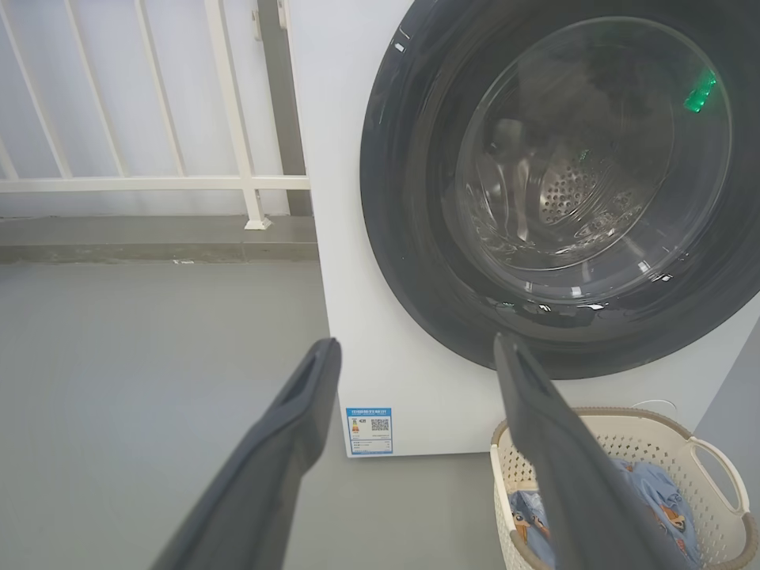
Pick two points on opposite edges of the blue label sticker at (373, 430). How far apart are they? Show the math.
True size ≈ 6.2 cm
Endpoints: (349, 431), (392, 430)
Size in the image = sqrt((392 - 349)^2 + (431 - 430)^2) = 43 px
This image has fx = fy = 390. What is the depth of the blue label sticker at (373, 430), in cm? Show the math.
Depth = focal length * true size / size in the image = 390 * 6.2 / 43 = 56.2 cm
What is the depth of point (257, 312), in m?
0.965
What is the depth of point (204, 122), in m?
1.039
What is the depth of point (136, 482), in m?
0.572
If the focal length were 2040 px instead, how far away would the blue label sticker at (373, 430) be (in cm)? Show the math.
Depth = focal length * true size / size in the image = 2040 * 6.2 / 43 = 294.1 cm
